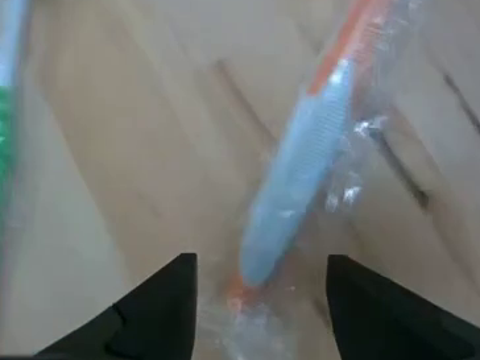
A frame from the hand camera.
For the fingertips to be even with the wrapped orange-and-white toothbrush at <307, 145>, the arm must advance 15 mm.
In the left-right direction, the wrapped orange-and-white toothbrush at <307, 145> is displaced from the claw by 12 mm to the right.
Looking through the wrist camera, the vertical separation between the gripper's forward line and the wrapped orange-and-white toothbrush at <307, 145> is 29 mm up.
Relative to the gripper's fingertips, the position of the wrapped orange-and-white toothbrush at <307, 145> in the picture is higher.
